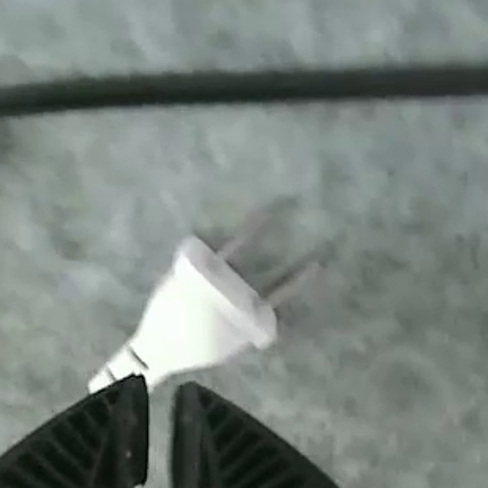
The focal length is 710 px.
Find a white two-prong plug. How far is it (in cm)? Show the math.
Location: (204, 316)
Edges: (155, 290), (244, 348)
Apparent size = sqrt((244 - 155)^2 + (348 - 290)^2) = 106 px
Physical size ≈ 2.2 cm
Depth = focal length * physical size / apparent size = 710 * 2.2 / 106 = 14.7 cm
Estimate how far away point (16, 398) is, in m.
0.17
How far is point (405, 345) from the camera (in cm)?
15.1
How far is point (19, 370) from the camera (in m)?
0.16
